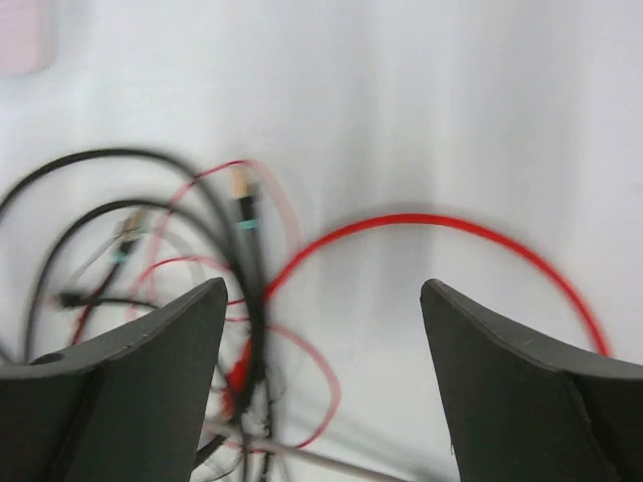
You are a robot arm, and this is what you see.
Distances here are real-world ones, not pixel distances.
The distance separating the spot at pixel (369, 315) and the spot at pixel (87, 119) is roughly 0.25 meters.
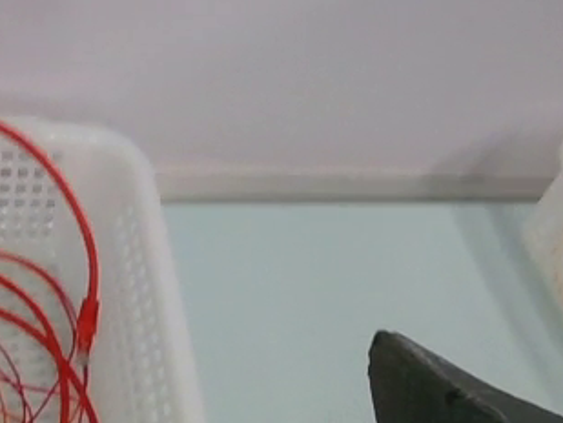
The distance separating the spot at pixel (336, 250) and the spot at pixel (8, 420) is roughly 0.30 meters.
